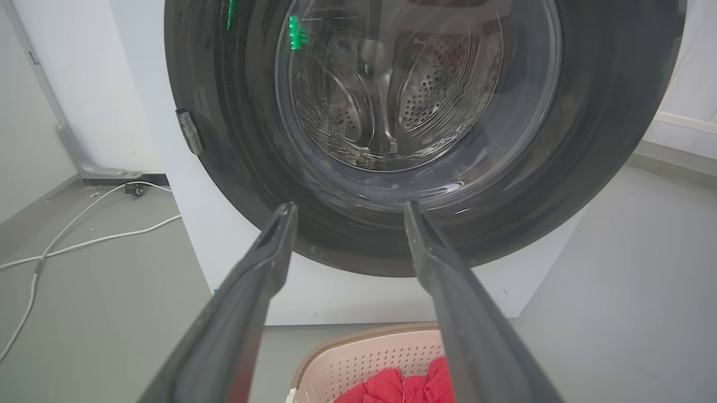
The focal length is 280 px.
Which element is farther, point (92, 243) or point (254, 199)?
point (92, 243)

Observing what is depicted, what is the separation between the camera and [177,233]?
824mm

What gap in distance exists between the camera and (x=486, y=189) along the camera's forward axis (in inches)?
13.86

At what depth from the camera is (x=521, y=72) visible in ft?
1.062

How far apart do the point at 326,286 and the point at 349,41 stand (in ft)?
1.257

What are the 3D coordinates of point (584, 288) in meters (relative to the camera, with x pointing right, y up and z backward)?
(0.591, -0.243, -0.685)

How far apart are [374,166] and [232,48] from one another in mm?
235

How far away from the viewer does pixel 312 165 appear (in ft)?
1.194

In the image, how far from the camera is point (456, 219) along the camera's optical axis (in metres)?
0.365

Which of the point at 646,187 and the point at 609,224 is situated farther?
the point at 646,187

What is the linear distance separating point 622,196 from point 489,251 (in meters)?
1.113

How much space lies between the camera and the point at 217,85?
271 mm

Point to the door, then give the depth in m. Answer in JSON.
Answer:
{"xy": [236, 139], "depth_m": 0.302}

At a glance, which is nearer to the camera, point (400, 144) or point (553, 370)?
point (400, 144)

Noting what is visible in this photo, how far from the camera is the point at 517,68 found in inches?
12.80

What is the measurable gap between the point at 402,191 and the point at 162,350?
0.570 meters

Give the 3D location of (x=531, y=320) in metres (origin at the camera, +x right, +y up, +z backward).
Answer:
(0.400, -0.287, -0.611)

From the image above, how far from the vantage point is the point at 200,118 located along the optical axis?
28.1 cm
